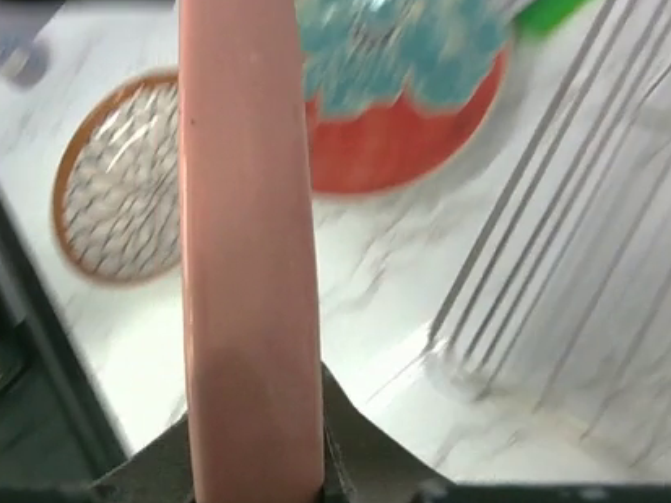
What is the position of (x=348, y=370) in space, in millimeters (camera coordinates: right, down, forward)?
(9, 87, 459)

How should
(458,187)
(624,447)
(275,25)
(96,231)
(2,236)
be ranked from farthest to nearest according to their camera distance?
(2,236) > (96,231) > (458,187) > (624,447) > (275,25)

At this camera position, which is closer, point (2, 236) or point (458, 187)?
point (458, 187)

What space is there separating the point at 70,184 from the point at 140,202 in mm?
71

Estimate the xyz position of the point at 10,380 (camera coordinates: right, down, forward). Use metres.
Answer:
(-0.304, 0.121, 0.565)

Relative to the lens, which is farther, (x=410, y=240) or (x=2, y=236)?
(x=2, y=236)

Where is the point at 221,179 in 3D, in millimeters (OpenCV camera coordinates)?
(-13, -8, 74)

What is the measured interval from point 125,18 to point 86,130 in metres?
0.158

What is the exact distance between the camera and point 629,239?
1.373 ft

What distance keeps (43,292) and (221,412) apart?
1.947ft

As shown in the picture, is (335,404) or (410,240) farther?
(410,240)

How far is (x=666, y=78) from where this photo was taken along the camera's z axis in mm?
444

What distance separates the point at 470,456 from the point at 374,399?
7.4 centimetres

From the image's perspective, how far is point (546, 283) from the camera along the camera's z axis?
42.9 centimetres

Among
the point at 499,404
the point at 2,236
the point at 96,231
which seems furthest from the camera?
the point at 2,236

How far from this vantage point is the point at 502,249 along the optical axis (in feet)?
1.466

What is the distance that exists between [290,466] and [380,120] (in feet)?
1.474

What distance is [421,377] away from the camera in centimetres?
43.8

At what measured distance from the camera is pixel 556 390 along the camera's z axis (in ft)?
1.329

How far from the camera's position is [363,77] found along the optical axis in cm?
52.3

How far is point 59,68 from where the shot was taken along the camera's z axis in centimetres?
69.3

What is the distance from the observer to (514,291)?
43.5cm

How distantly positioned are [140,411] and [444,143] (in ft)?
1.056
